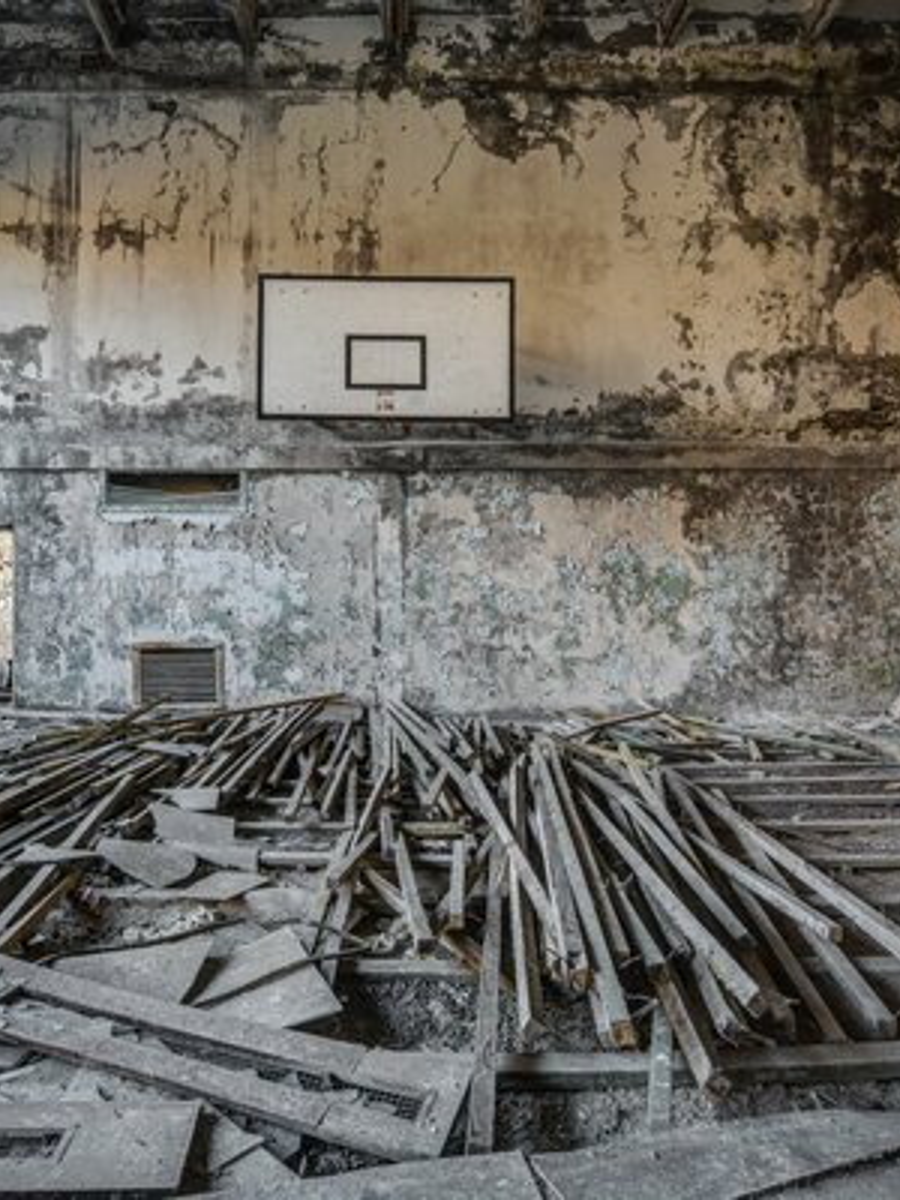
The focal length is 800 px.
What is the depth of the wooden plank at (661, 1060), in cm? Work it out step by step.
Edges: (661, 1007), (656, 1129)
True size ≈ 29.4 cm
Apparent size = √((661 - 656)² + (1129 - 1007)²) = 122 px
Distance = focal length × true size / apparent size = 800 × 29.4 / 122 = 192.8 cm
